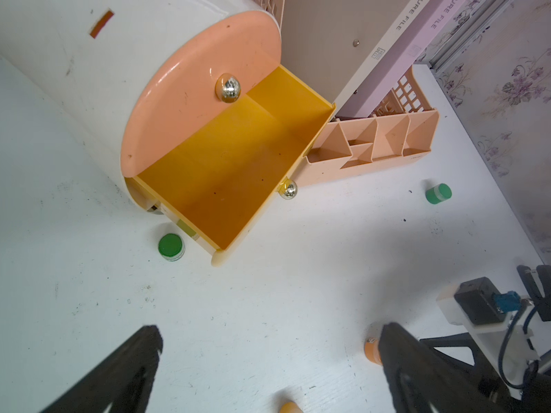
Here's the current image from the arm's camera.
Where along the depth axis is the surface at (312, 102), counting from the camera? Reply in plain English.
The depth of the surface at (312, 102) is 29.8 centimeters.
Where along the depth axis is the surface at (210, 242), counting from the camera? Reply in plain English.
The depth of the surface at (210, 242) is 19.6 centimeters.
Where along the depth axis is the surface at (134, 388), counting from the camera? Reply in plain English.
The depth of the surface at (134, 388) is 8.1 centimeters.
Where along the depth axis is the surface at (61, 54), counting from the camera? Reply in plain English.
The depth of the surface at (61, 54) is 15.9 centimeters.
Where along the depth axis is the surface at (123, 379), counting from the camera? Reply in plain English.
The depth of the surface at (123, 379) is 7.3 centimeters.
Where along the depth axis is the surface at (109, 187), counting from the camera? Reply in plain English.
The depth of the surface at (109, 187) is 35.2 centimeters.
What depth would a depth sensor at the camera report for the surface at (344, 169)? Reply in plain English.
Measured from the camera, the surface at (344, 169) is 42.8 centimeters away.
Straight-line distance, the surface at (344, 169) to the surface at (123, 379)? Reply in plain English.
The direct distance between the surface at (344, 169) and the surface at (123, 379) works out to 41.2 centimeters.
